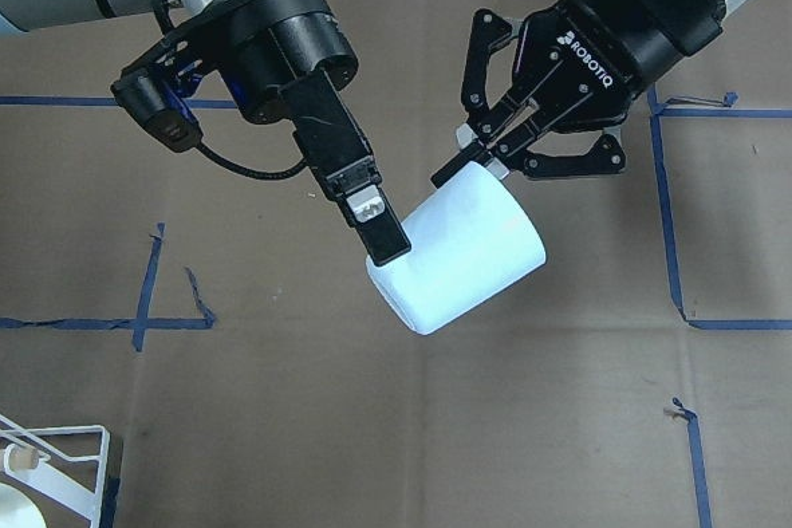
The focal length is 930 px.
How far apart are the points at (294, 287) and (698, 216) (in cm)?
39.9
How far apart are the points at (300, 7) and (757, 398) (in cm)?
54.7
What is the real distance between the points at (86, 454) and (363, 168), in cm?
46.8
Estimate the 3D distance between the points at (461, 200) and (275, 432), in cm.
38.0
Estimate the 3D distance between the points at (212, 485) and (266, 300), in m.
0.169
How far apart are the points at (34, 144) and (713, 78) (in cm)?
70.5
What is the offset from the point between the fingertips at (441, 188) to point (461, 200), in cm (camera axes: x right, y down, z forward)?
1.3, 0.7, -2.8
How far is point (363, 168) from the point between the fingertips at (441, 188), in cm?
8.9
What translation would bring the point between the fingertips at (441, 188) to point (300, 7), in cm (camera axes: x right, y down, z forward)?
-7.8, -10.2, -3.0
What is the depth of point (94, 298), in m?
0.851
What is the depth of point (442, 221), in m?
0.522
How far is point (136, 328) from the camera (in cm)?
83.7
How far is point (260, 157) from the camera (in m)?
0.936
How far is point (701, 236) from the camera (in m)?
0.914
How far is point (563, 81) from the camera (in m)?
0.546
